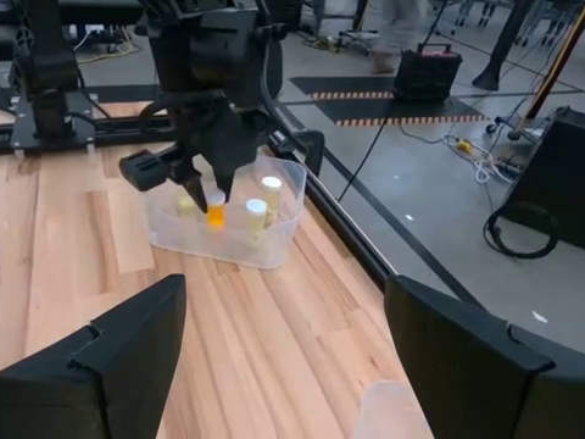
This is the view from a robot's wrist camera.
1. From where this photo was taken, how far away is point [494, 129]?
around 308 cm
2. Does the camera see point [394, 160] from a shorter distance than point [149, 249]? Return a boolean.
false
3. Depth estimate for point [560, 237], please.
around 215 cm
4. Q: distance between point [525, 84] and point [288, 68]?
around 235 cm
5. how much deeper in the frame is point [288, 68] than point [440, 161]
around 105 cm
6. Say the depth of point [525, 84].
around 409 cm
